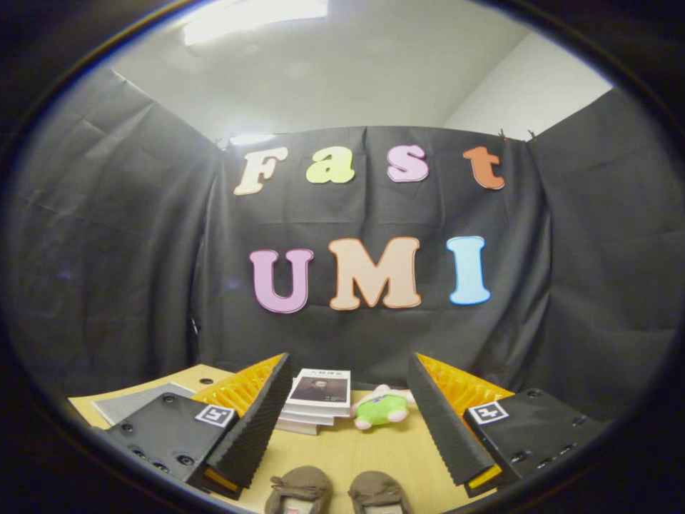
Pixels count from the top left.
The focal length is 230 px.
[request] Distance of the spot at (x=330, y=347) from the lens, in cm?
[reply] 91.5 centimeters
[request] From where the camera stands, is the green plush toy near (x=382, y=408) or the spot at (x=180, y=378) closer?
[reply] the green plush toy near (x=382, y=408)
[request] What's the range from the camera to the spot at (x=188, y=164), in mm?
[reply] 978 millimeters
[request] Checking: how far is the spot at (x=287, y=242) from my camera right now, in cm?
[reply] 104.6 centimeters
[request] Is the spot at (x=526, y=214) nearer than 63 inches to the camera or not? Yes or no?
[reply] yes
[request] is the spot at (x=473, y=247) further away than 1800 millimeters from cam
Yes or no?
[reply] no
